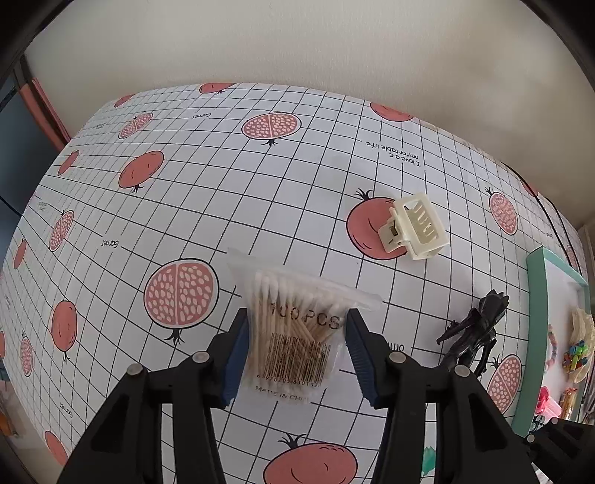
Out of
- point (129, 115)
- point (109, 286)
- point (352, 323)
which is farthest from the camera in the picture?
point (129, 115)

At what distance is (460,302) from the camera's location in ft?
0.533

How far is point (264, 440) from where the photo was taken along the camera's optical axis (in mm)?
124

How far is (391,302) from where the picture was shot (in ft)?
0.541

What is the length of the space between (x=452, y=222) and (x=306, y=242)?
0.154 m

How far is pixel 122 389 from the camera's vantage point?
1.98 inches

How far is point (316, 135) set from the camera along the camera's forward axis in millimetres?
236

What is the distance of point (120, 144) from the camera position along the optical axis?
251 millimetres

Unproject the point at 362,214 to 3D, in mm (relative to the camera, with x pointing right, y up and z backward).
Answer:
(58, 37, -195)

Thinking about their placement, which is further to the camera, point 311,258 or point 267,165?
point 267,165

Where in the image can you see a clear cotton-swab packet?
[294,328]

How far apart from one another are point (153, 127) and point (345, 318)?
0.368m

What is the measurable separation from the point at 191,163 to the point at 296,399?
0.803 feet

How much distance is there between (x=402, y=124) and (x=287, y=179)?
19.2 centimetres

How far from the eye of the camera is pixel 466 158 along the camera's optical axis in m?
0.235

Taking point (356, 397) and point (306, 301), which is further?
point (356, 397)

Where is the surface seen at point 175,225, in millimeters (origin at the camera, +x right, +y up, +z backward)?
(-113, 29, -191)

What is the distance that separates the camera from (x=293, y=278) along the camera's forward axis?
117 millimetres
